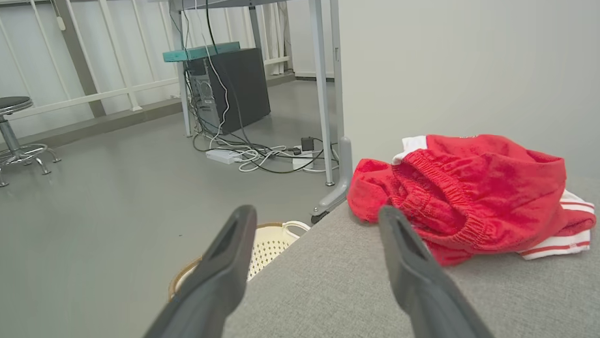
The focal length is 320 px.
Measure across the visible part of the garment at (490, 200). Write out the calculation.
Actual span ≈ 24.3 cm
Edges: (347, 200), (582, 200)
Span in the image = 582 − 347 = 235 px
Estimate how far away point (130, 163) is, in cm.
178.5
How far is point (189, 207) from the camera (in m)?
1.27
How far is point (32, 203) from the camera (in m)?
1.49
